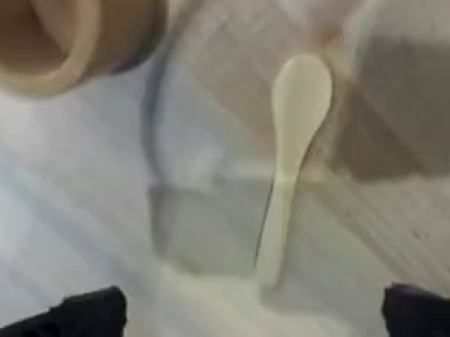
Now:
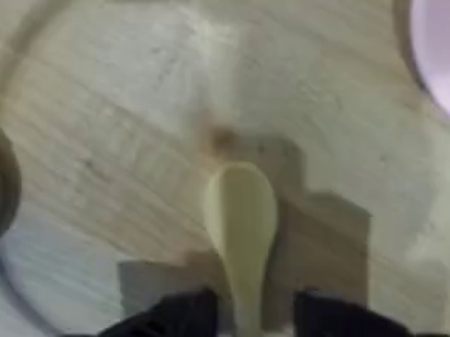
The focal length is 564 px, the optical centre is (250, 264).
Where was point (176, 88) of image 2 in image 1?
out of view
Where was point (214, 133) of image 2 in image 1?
[326, 28]
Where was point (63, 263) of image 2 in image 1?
[177, 104]
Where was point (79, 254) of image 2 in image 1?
[191, 100]
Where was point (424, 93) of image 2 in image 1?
out of view
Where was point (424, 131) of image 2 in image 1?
out of view
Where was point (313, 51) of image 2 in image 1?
out of view
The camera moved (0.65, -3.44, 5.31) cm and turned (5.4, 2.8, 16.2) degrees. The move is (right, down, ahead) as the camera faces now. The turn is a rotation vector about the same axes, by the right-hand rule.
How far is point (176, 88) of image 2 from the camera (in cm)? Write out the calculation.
Same point in image 1: out of view, so can't triangulate
Depth ≈ 17.7 cm
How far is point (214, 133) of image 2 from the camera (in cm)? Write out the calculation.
Same point in image 1: (326, 28)
Lens distortion: small
With the camera's turn undone = (326, 28) rotated by (-5.4, -2.8, -16.2) degrees = (237, 81)
Disparity in y = 81 − 133 = -52 px
Pixels from centre = 81 − 264 = -183 px
Depth = (focal length × move down − pixels from centre × move ahead) ÷ disparity = (564 × (-3.44) − (-183) × 5.31) ÷ (-52) = (-1940.16 − (-971.73)) ÷ (-52) = -968.43 ÷ (-52) = 18.6 cm
